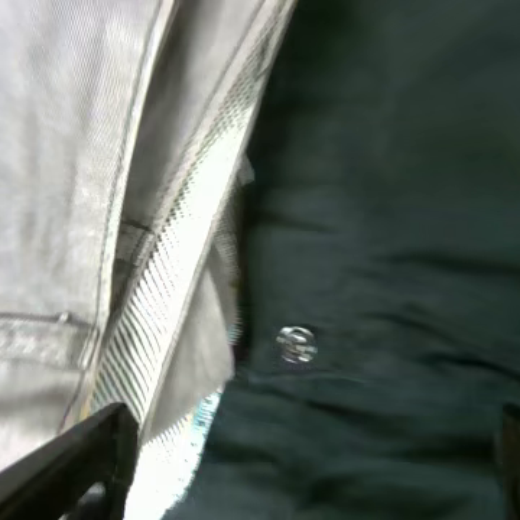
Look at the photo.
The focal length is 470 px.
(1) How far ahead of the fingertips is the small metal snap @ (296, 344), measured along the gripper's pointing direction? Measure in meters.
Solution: Approx. 0.099 m.
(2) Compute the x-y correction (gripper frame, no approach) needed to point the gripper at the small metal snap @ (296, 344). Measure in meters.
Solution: Left: 0.009 m, then down: 0.052 m.
